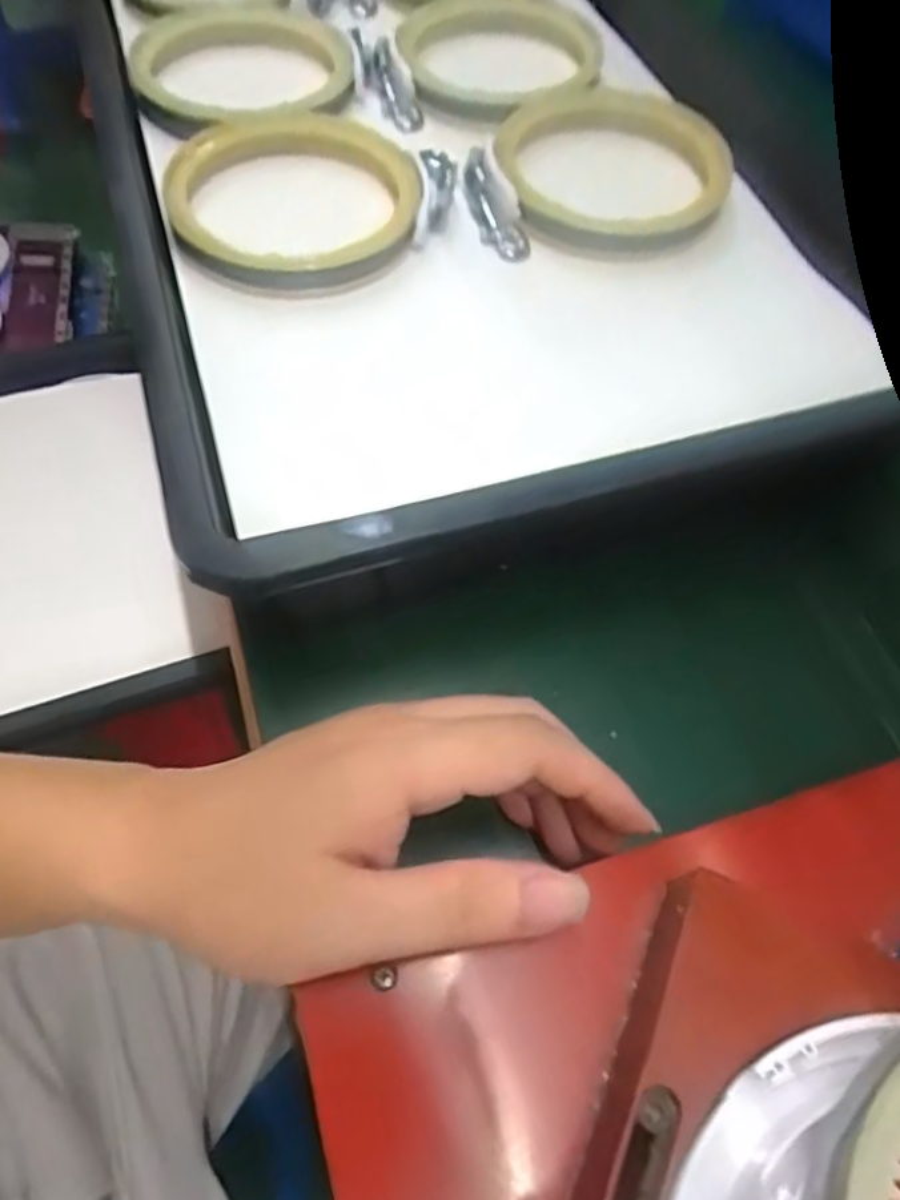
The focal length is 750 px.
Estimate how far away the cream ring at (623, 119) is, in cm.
40.0
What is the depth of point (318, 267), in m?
0.368
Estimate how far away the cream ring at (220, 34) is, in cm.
43.0
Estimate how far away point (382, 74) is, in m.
0.440
